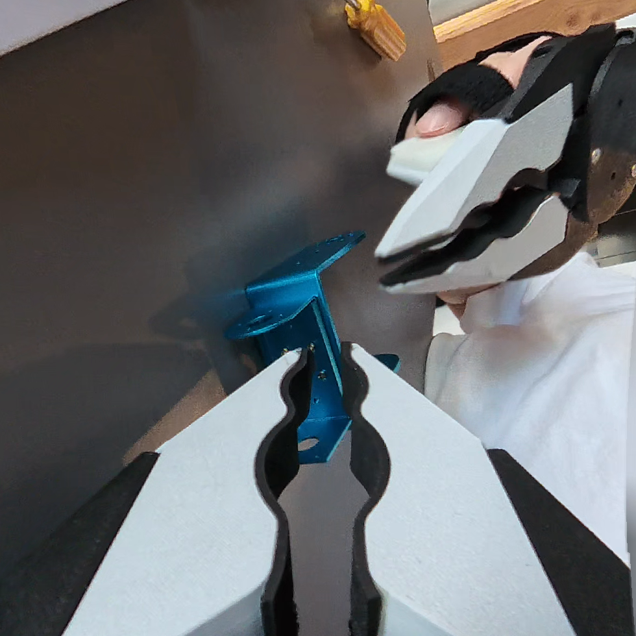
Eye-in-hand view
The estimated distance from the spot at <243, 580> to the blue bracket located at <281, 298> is 10.3 cm.
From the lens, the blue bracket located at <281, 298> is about 16.2 cm away.
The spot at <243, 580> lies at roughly 6.7 cm from the camera.
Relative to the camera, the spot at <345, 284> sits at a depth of 24.5 cm.
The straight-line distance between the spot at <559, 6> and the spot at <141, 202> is 247.7 cm.
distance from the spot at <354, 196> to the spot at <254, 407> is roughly 18.7 cm
